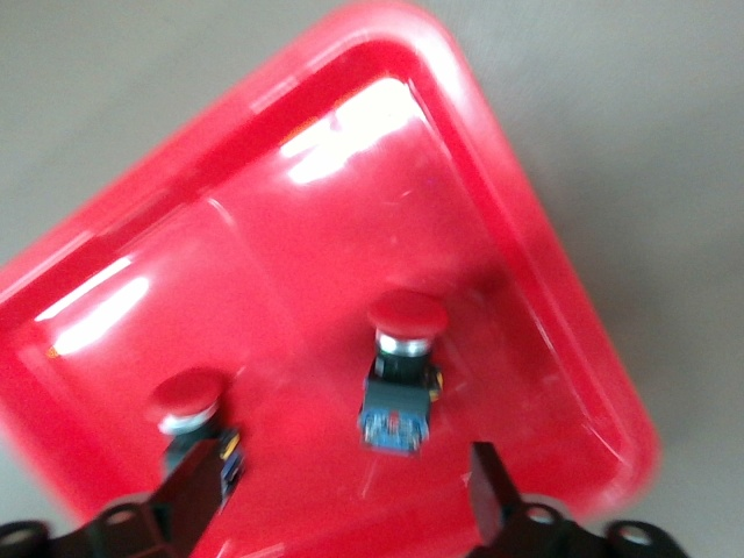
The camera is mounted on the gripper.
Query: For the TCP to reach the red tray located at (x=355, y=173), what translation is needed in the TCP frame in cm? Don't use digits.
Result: Right zero centimetres, up eleven centimetres, forward seven centimetres
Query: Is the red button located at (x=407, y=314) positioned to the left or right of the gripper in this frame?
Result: Right
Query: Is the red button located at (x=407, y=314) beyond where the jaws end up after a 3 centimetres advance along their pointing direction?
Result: Yes
